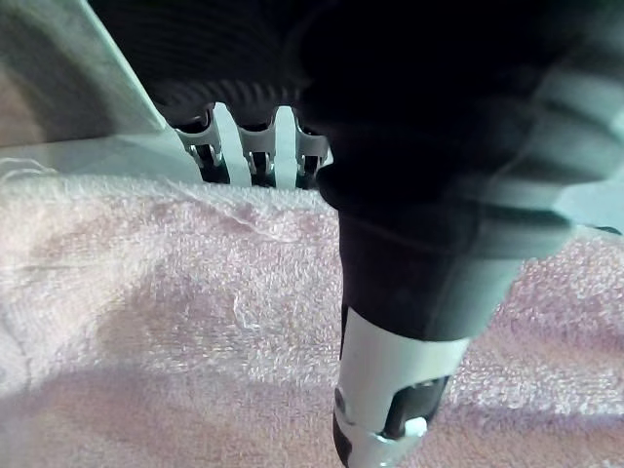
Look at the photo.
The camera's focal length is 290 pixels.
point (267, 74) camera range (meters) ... 0.074
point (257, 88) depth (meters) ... 0.080
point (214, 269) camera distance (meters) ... 0.141
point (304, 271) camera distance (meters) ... 0.144
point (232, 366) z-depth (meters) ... 0.137
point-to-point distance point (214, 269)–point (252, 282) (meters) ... 0.019
